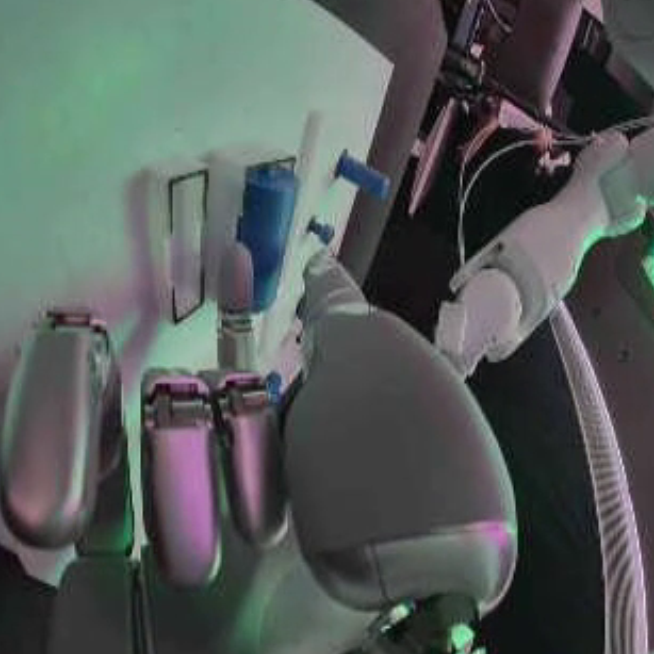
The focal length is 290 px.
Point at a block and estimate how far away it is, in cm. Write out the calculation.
Position in the image: (267, 226)
Opposite edges: (236, 229), (289, 238)
Size in pixels = sqrt((289 - 236)**2 + (238 - 229)**2) = 54 px
Physical size ~ 2.4 cm
Distance = focal length * physical size / size in pixels = 290 * 2.4 / 54 = 12.9 cm
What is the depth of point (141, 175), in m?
0.087
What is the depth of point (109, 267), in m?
0.092
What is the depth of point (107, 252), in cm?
8.9
